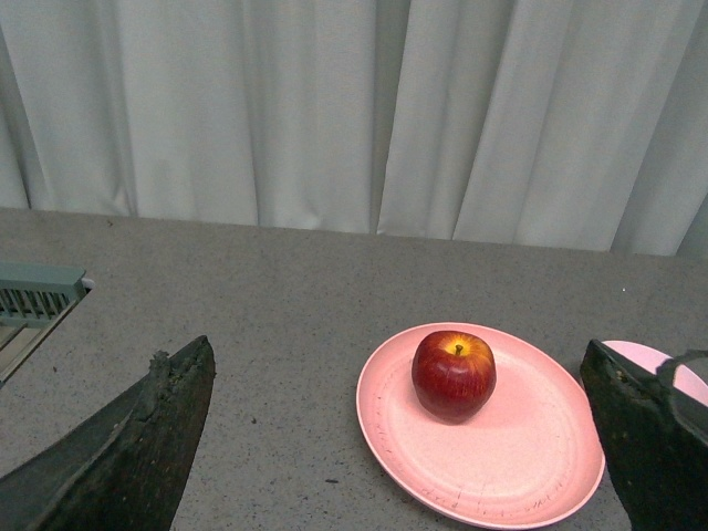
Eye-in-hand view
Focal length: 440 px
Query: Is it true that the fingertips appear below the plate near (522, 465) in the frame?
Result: No
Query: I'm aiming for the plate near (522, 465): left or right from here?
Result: Right
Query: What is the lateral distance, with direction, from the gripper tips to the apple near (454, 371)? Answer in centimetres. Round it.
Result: Right 8cm
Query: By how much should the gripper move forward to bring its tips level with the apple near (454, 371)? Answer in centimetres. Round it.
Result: 22cm
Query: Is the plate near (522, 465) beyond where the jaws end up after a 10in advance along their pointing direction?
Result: No
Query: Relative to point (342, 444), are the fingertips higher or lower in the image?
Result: Higher
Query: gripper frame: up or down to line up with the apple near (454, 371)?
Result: Down
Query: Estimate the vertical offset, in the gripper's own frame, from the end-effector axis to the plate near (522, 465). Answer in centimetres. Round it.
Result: Down 28cm
